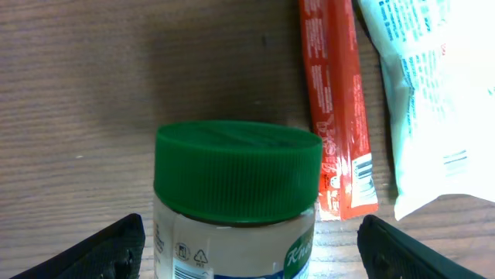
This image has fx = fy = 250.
Ignoring sideways offset, the barcode at column 363, row 186 is ahead of the fingertips along the gripper's pointing direction by 1.5 in.
Looking down the gripper's axis, the fingertips are behind the red stick packet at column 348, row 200 by 1.5 in.
Measured against the claw, the barcode at column 363, row 186 lies right.
To line up with the red stick packet, the gripper must shift right.
